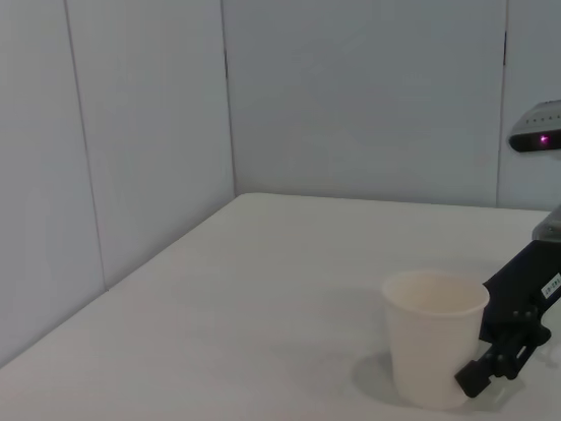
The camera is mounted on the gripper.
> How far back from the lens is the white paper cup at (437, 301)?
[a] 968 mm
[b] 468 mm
b
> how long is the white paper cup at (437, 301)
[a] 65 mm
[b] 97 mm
b
